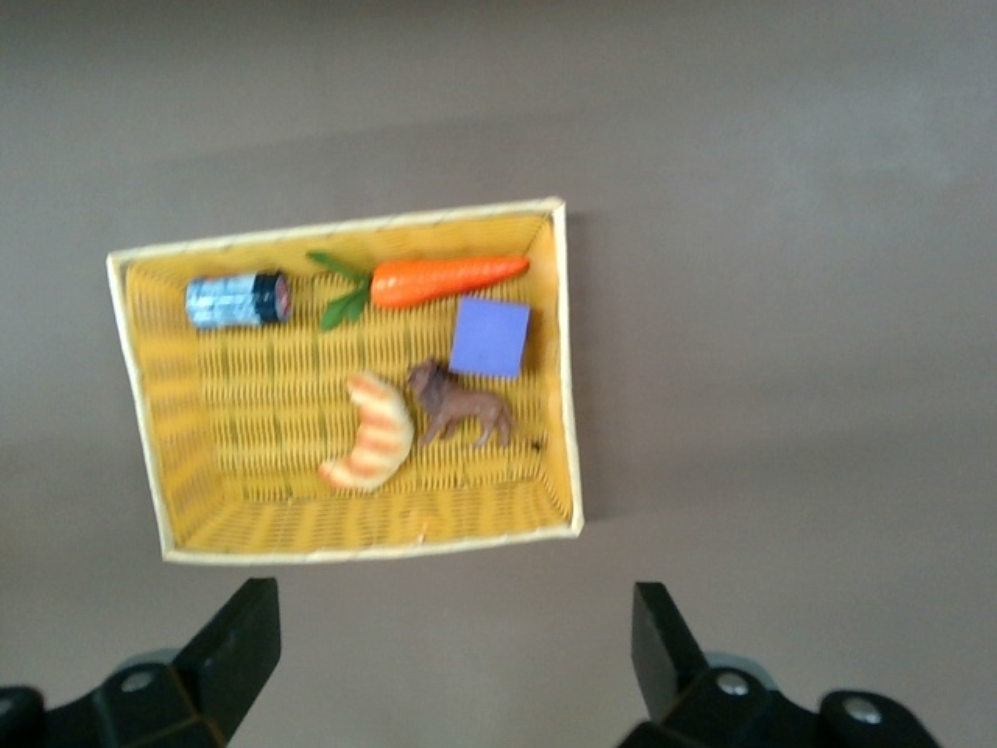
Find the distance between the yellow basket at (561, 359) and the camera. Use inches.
approx. 20 in
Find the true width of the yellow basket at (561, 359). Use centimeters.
approx. 38 cm
